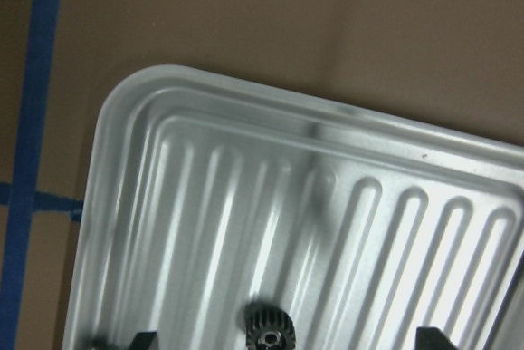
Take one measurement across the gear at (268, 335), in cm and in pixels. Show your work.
Real size ≈ 2.1 cm
Opposite edges: (246, 336), (295, 334)
Size in pixels = sqrt((295 - 246)^2 + (336 - 334)^2) = 49 px
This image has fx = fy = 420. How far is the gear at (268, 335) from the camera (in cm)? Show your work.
Distance from the camera = focal length * real size / size in pixels = 420 * 2.1 / 49 = 18.0 cm
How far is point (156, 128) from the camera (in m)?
0.168
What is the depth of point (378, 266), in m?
0.184
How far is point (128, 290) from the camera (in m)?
0.184
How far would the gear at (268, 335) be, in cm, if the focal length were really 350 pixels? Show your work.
Distance from the camera = focal length * real size / size in pixels = 350 * 2.1 / 49 = 15.0 cm
